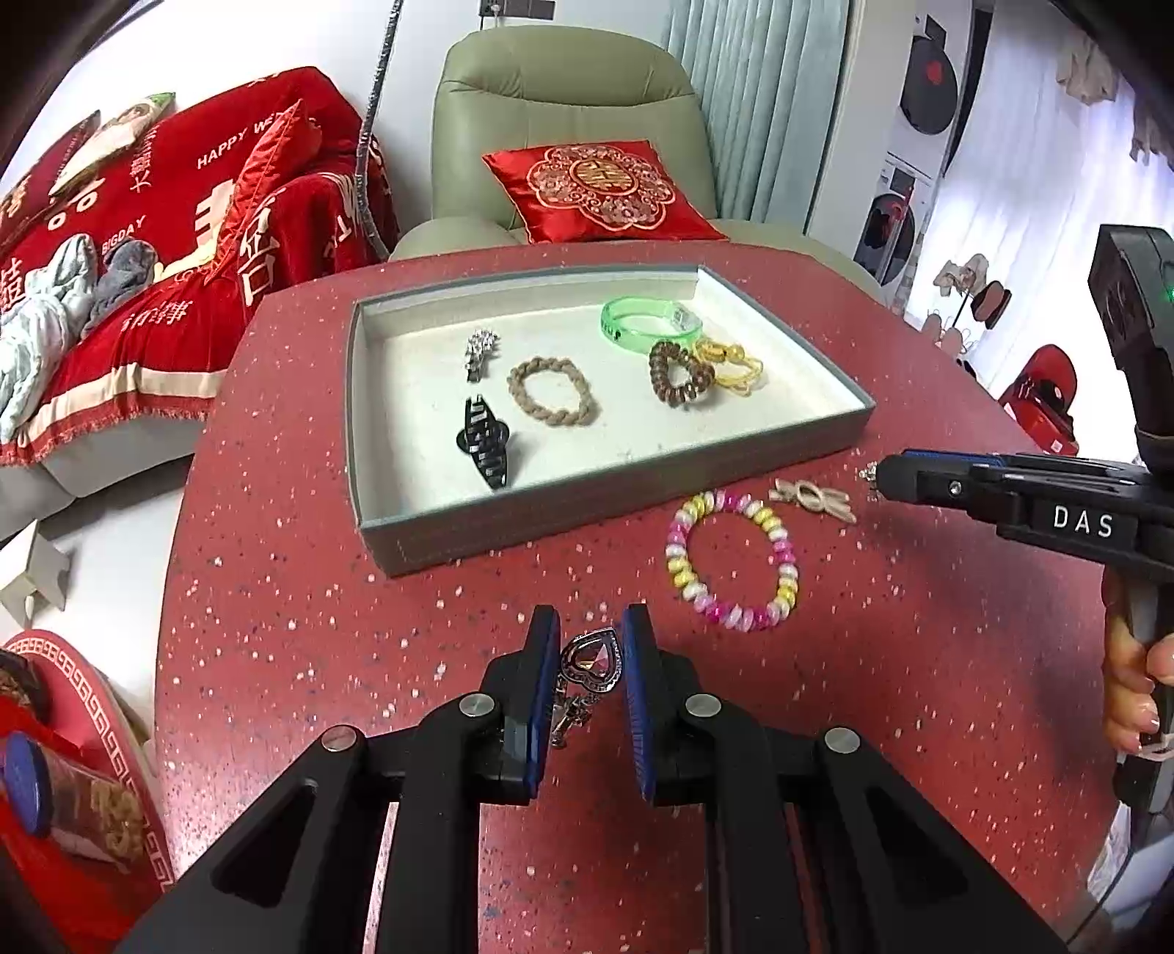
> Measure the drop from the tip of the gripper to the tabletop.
0.043 m
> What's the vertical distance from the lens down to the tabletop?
0.164 m
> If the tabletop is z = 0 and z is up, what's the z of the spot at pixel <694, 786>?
0.084 m
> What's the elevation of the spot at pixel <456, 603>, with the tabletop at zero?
0.000 m
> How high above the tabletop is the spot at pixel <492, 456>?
0.016 m
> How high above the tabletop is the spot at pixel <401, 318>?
0.017 m
